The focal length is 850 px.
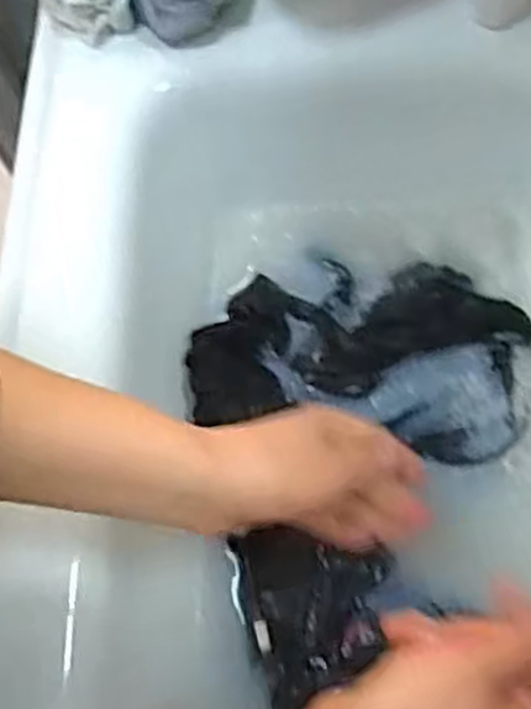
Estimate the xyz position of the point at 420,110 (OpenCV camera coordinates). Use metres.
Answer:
(0.116, -0.181, 0.618)

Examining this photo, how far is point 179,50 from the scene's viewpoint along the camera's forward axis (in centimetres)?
60.1

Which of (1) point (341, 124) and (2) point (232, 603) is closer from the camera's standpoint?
(2) point (232, 603)

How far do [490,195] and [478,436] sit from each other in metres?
0.183

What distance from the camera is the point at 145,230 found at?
2.238ft

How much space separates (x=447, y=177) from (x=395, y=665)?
397 millimetres

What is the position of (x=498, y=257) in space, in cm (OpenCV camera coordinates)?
(18.2, -7.5, 64.4)

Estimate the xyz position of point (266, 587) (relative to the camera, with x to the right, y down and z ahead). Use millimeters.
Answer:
(3, 154, 580)

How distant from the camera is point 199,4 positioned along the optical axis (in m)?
0.573

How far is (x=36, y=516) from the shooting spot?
50.5 cm

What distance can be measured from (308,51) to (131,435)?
0.347 m

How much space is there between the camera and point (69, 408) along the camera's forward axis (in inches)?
14.98

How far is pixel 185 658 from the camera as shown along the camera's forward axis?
1.752 ft

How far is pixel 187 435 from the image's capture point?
392 mm

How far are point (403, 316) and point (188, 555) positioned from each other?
22.4 cm

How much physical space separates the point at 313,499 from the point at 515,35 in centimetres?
36.6

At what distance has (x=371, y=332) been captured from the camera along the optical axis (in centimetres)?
62.5

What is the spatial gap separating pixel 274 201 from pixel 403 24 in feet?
0.546

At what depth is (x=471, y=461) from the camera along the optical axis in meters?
0.600
